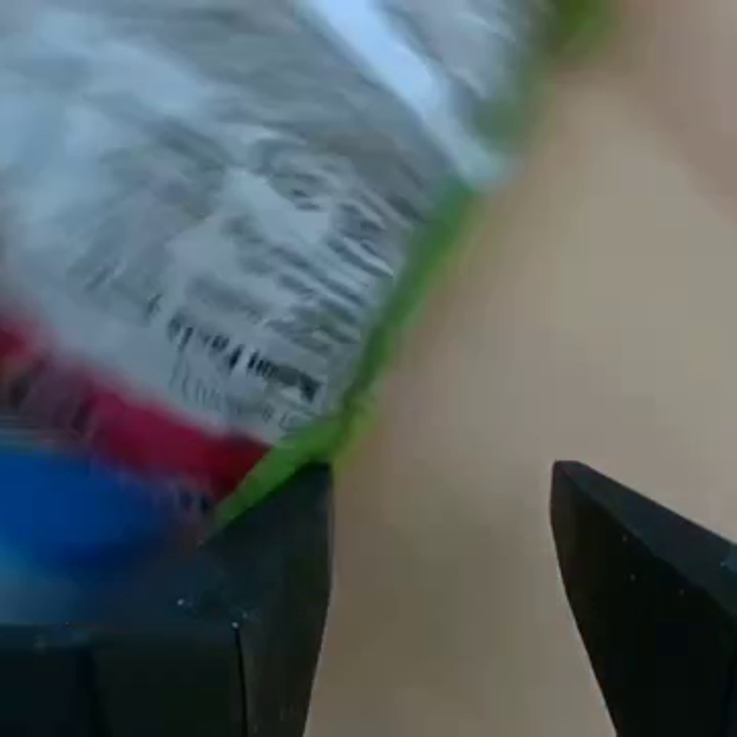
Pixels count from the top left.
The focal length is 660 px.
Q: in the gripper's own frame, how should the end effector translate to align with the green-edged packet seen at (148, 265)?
In the plane at right angles to the fingers, the tool must move to align with the green-edged packet seen at (148, 265) by 52 mm left and 33 mm up.
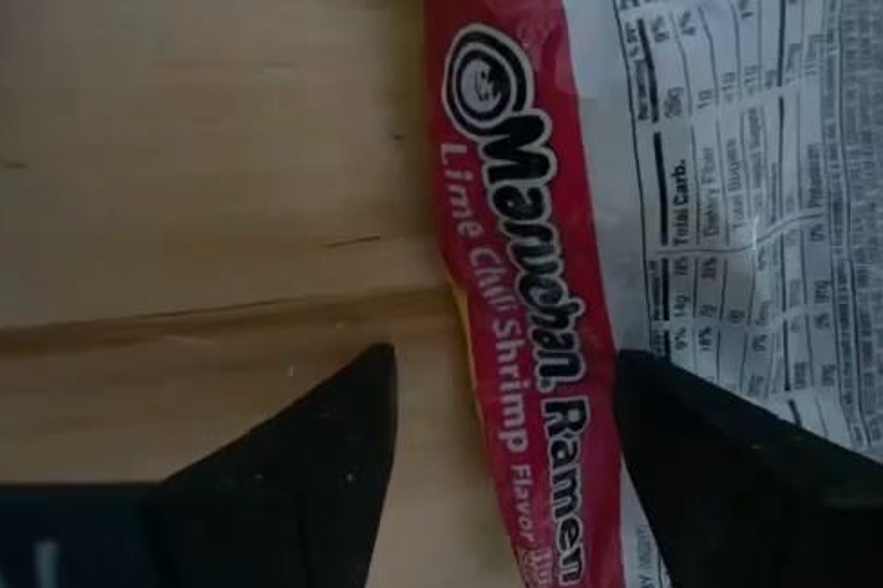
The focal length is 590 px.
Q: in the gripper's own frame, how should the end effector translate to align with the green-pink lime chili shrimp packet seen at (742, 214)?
In the plane at right angles to the fingers, the tool must move to align with the green-pink lime chili shrimp packet seen at (742, 214) by 39 mm right and 31 mm up.
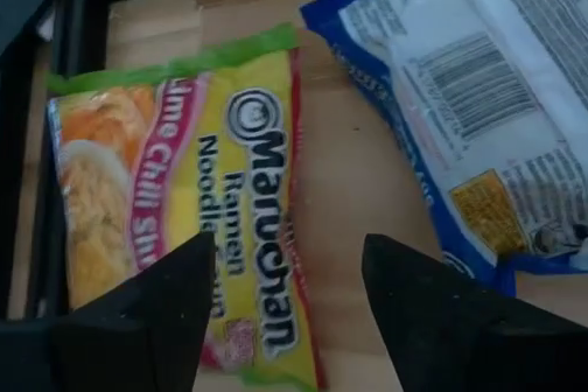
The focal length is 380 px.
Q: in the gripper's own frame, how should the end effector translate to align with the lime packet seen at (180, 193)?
In the plane at right angles to the fingers, the tool must move to align with the lime packet seen at (180, 193) by 39 mm left and 6 mm up.
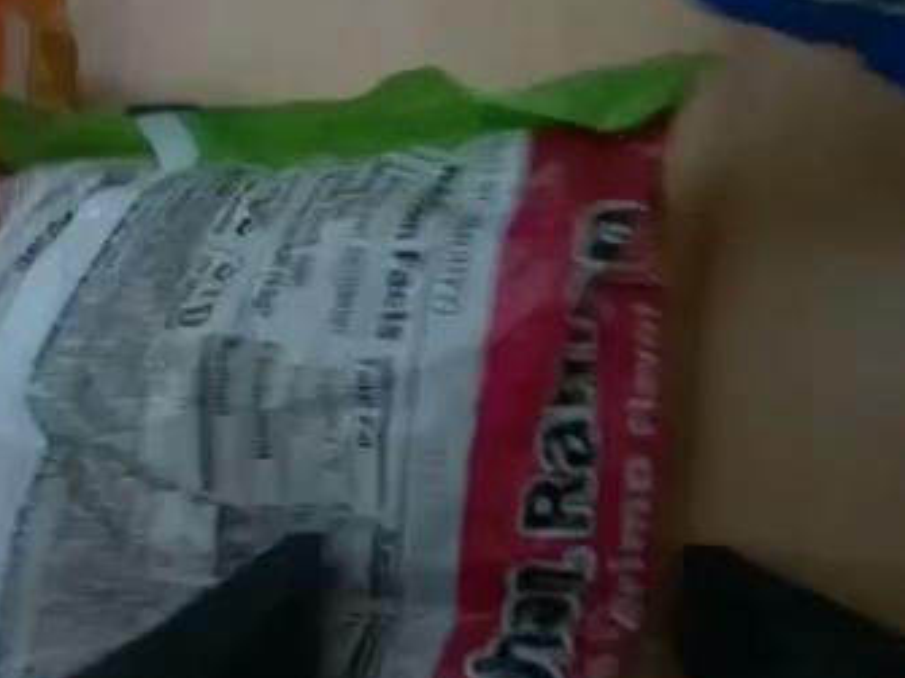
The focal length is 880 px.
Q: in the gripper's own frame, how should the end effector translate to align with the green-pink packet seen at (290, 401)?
In the plane at right angles to the fingers, the tool must move to align with the green-pink packet seen at (290, 401) by 26 mm left and 26 mm up.
